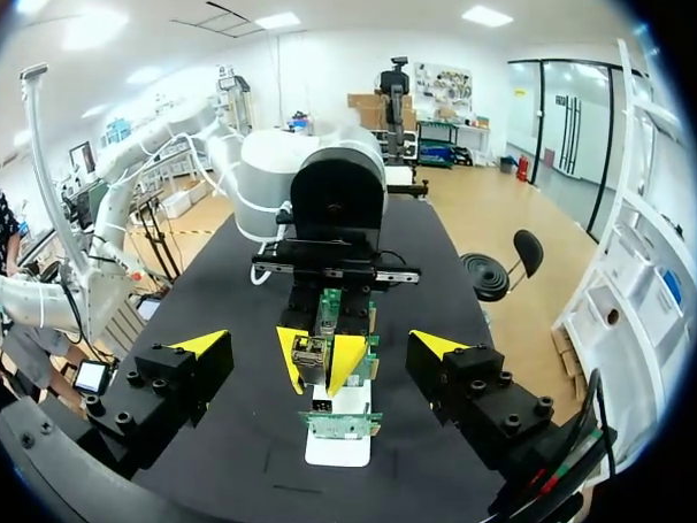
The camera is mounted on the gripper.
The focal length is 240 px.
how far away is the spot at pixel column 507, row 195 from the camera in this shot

~2.65 meters

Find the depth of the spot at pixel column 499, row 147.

~3.61 meters

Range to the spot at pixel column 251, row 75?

~2.84 meters

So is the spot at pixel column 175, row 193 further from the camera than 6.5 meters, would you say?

no

